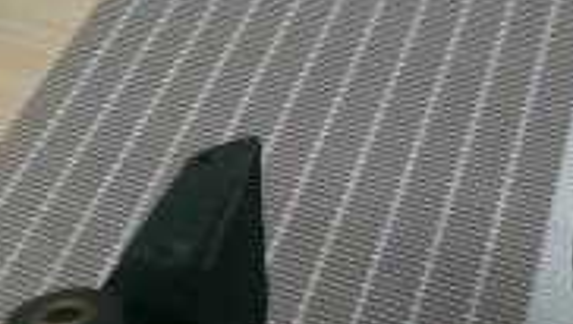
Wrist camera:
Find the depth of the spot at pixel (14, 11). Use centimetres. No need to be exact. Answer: 23 cm
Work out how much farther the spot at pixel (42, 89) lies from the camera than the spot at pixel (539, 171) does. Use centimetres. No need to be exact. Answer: 4 cm
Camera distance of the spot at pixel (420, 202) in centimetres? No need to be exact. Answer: 17 cm
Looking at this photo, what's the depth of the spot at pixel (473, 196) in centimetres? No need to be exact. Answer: 17 cm
